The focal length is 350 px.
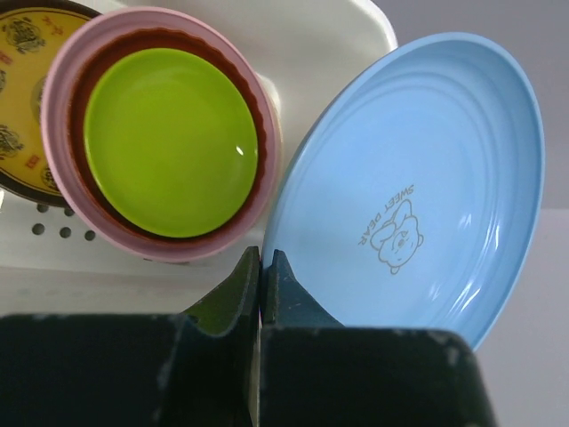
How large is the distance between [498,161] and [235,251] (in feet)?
0.850

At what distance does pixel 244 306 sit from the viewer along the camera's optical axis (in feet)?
0.281

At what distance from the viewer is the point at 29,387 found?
0.098ft

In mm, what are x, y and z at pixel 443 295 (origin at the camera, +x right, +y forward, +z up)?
(105, 227, -52)

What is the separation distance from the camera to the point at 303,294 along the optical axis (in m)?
0.094

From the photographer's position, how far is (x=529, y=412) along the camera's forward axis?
701 mm

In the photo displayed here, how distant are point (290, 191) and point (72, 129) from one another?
0.186 metres

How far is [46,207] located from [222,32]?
0.730 ft

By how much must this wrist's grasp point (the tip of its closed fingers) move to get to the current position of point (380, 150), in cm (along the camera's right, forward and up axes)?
(5.3, 1.7, 4.9)

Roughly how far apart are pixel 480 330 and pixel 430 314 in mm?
35

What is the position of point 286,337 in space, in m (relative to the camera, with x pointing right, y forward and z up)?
(0.000, 0.033, -0.011)

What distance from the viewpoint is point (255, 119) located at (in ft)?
1.064

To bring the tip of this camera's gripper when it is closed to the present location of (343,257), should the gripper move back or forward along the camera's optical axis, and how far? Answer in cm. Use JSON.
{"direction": "forward", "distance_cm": 2.6}

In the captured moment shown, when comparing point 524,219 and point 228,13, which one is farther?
point 228,13

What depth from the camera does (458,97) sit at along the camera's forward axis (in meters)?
0.175

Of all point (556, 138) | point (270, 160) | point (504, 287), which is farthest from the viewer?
point (556, 138)

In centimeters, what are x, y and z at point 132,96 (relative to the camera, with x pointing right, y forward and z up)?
(-11.4, 26.2, 9.0)

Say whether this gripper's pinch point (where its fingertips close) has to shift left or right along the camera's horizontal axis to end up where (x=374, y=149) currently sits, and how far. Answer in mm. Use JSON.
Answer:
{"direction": "right", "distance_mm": 49}

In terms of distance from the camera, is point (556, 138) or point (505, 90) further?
point (556, 138)

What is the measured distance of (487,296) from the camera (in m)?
0.230

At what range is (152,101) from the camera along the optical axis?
0.890 ft

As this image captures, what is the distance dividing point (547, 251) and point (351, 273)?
0.775 metres

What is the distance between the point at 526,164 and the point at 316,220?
0.145 meters

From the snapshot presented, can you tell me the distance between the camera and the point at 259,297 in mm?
99

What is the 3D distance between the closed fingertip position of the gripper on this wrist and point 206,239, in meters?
0.159

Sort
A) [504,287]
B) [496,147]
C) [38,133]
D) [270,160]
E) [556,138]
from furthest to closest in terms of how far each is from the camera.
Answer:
[556,138]
[270,160]
[38,133]
[504,287]
[496,147]

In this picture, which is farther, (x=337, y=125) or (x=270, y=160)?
(x=270, y=160)
